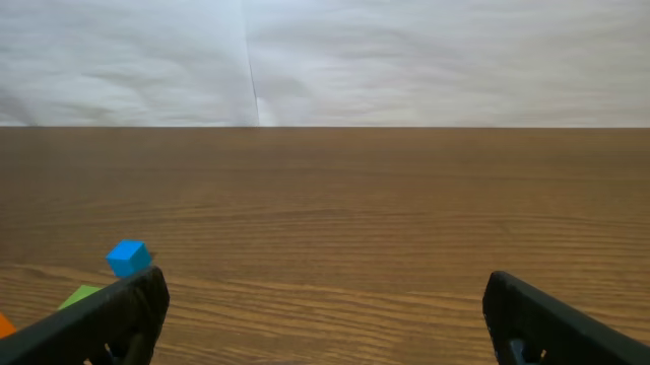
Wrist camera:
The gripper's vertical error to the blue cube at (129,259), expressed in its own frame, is 14.8 cm down.
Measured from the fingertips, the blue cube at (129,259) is 30.5 cm away.
